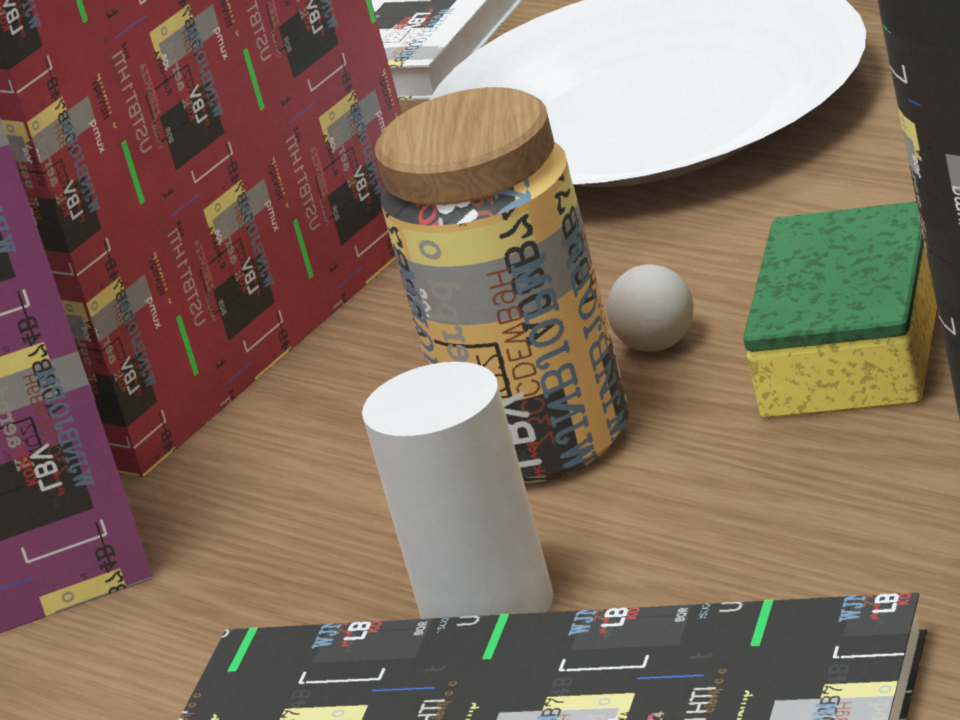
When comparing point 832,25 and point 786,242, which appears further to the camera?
point 832,25

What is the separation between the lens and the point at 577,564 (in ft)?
3.754

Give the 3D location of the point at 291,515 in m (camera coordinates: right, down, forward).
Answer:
(-0.066, 0.054, 1.215)

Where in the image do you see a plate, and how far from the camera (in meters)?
(669, 77), 1.446 meters

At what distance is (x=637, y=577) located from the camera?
44.45 inches

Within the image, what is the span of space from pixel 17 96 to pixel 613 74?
34.7 centimetres

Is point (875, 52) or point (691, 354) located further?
point (875, 52)

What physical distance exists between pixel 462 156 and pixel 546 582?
0.463ft

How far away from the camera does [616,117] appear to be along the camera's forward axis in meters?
1.424

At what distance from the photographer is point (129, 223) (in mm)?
1241

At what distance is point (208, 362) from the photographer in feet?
4.212

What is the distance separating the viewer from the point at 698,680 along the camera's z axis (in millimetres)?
1044

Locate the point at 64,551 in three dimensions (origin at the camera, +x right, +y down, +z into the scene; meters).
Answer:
(-0.141, 0.065, 1.185)

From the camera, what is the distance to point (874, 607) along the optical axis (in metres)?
1.056

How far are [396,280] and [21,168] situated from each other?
0.639 feet

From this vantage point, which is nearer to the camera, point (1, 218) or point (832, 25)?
point (1, 218)

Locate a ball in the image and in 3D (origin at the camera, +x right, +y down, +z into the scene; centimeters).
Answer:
(650,308), at (6.0, -1.8, 123.6)

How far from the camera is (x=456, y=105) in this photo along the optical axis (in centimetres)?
117.3

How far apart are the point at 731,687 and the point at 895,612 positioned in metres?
0.056
